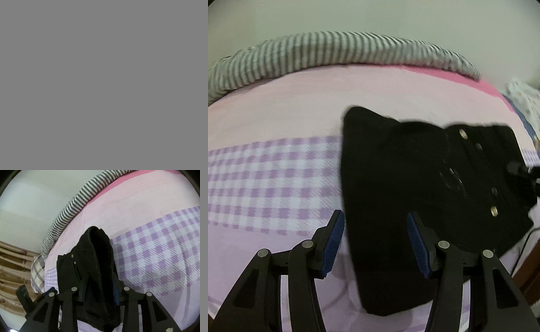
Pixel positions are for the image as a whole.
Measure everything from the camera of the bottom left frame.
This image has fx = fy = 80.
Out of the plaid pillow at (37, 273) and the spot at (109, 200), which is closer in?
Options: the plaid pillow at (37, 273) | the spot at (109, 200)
the spot at (109, 200)
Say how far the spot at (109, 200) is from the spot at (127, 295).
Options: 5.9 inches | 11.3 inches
11.3 inches
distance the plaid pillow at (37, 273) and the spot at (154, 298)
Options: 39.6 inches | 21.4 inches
39.6 inches
